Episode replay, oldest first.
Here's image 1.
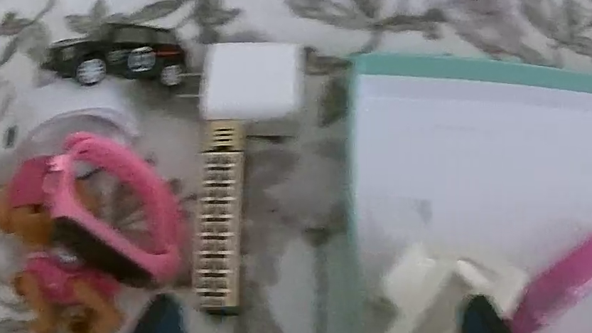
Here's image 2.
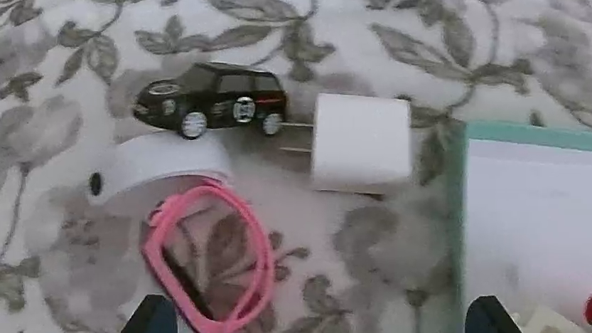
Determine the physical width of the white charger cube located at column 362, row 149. 4.4 cm
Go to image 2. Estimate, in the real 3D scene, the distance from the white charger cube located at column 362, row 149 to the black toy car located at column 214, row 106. 6.4 cm
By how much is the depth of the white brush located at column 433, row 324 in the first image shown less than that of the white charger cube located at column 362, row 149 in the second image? 3.9 cm
